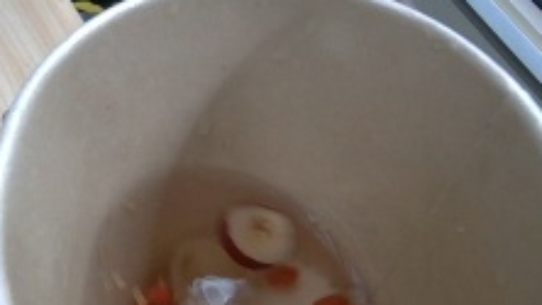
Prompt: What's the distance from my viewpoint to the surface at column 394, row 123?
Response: 10cm.

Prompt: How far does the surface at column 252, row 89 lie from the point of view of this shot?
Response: 11cm.

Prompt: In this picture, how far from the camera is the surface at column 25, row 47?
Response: 47cm.

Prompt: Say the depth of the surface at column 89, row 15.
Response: 153cm.

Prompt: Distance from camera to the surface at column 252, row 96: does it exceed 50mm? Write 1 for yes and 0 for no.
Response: 1

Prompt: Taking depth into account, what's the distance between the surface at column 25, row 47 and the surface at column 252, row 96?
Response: 44cm.

